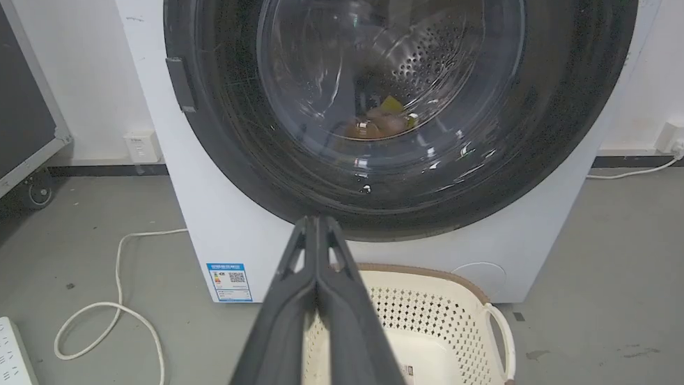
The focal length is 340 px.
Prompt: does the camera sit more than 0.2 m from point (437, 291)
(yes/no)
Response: yes

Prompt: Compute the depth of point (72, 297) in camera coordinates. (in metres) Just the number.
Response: 0.721

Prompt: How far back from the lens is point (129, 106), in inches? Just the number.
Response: 40.4

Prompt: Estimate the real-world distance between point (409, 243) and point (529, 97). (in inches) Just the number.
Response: 11.0

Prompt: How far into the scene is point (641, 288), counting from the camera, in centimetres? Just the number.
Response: 73.6

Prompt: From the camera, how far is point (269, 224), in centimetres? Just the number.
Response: 55.1

